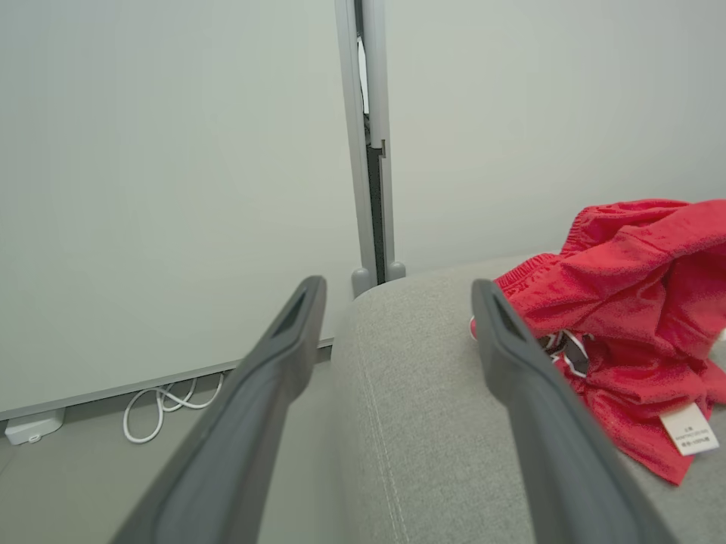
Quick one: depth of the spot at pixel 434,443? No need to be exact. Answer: 0.27 m
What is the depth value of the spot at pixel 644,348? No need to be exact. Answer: 0.24 m
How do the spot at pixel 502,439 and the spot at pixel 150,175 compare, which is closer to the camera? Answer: the spot at pixel 502,439
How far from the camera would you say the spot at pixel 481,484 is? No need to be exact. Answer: 0.24 m
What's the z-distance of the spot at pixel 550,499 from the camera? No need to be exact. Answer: 0.06 m
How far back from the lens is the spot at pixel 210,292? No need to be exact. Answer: 0.73 m
